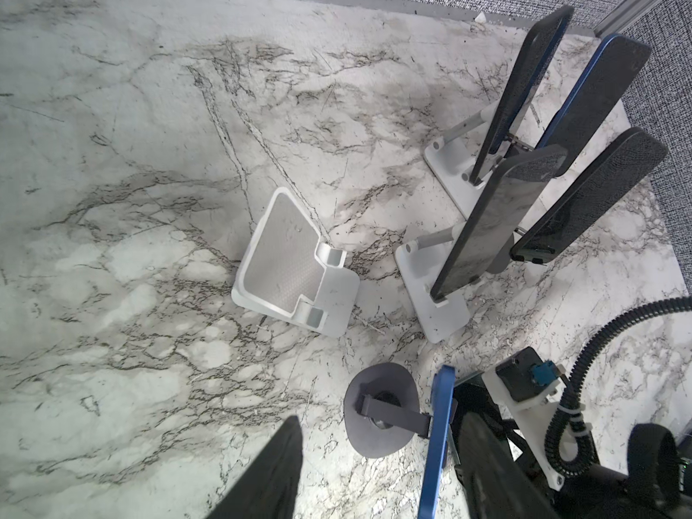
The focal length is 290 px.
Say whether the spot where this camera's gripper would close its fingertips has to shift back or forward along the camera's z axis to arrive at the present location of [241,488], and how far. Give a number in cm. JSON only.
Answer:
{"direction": "back", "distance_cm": 3.3}

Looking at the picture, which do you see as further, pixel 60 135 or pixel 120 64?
pixel 120 64

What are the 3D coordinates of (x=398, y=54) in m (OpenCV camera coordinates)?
(0.073, -0.254, 0.385)

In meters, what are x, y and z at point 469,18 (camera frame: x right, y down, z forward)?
(0.207, -0.371, 0.465)

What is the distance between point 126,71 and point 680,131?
0.90 meters

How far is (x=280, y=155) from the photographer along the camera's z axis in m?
0.31

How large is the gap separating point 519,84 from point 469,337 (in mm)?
251

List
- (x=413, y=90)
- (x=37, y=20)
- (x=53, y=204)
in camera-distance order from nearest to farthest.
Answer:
(x=53, y=204) → (x=37, y=20) → (x=413, y=90)

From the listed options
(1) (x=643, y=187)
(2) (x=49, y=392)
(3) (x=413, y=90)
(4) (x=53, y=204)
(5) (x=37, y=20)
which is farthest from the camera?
(1) (x=643, y=187)

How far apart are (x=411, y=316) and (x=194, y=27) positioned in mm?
355

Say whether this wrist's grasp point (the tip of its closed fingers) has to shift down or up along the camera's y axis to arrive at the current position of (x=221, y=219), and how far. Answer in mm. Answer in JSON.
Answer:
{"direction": "up", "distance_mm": 87}

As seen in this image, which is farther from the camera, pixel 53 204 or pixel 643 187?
pixel 643 187

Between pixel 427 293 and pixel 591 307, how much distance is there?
0.990 ft

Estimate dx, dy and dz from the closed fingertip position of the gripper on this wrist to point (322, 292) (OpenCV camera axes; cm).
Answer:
(-3.2, -2.2, 19.8)

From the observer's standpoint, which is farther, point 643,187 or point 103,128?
point 643,187

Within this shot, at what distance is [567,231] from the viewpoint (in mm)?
290

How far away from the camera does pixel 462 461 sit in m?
0.07

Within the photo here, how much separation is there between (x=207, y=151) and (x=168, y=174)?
0.130 ft

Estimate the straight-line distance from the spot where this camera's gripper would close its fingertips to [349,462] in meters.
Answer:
0.22

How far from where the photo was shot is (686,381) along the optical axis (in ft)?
1.46

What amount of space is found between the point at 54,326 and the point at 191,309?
0.280 feet

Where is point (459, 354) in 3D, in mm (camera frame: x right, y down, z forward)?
(136, 106, 329)

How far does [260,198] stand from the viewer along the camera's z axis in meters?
0.30

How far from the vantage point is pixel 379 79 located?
368 millimetres

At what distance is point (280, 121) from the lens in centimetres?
32.0

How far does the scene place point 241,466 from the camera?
253 millimetres

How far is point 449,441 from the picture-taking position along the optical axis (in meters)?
0.07
